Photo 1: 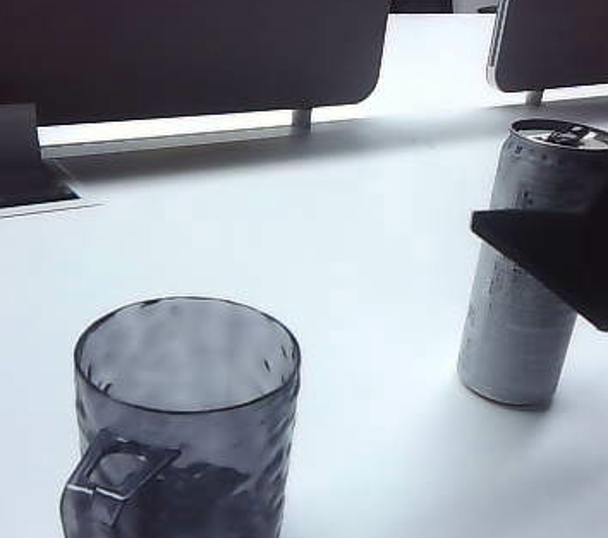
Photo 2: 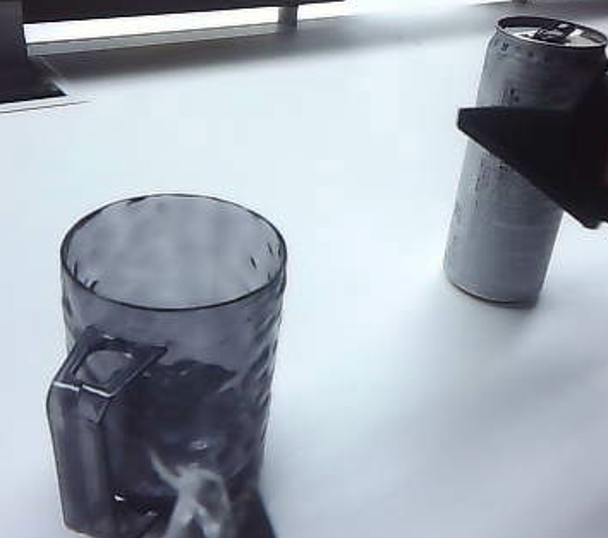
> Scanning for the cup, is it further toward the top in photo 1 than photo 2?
No
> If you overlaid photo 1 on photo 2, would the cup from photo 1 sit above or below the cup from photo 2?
Below
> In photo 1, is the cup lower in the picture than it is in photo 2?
Yes
